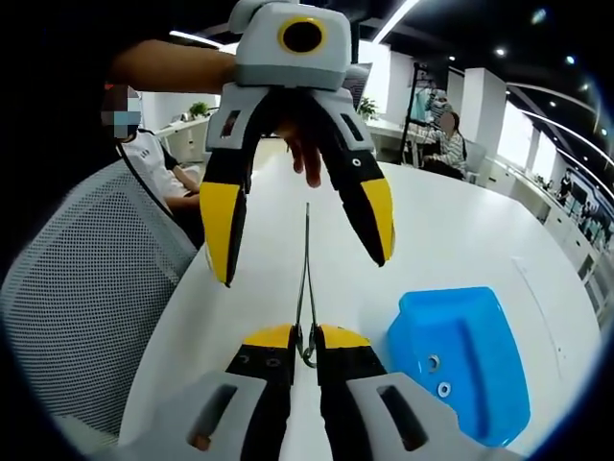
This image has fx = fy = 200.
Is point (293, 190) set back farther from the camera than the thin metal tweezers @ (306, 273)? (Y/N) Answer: Y
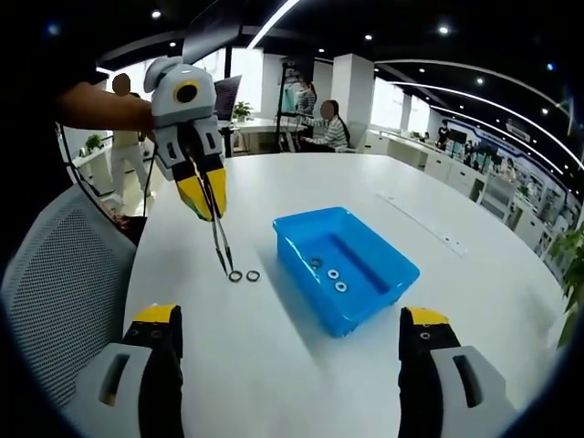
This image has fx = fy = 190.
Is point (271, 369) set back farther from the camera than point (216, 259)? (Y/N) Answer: N
